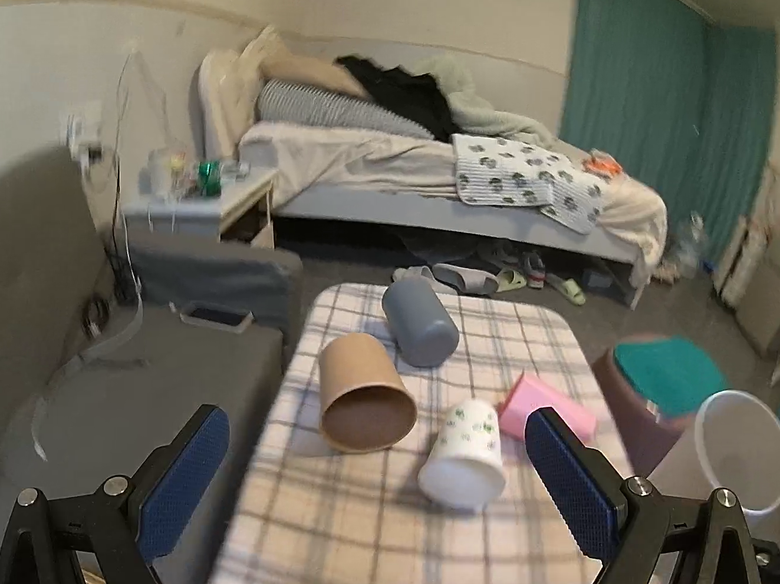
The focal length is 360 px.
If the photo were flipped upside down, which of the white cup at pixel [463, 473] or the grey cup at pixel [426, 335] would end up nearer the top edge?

the white cup

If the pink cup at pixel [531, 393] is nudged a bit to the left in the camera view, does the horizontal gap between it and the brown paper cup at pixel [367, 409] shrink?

yes

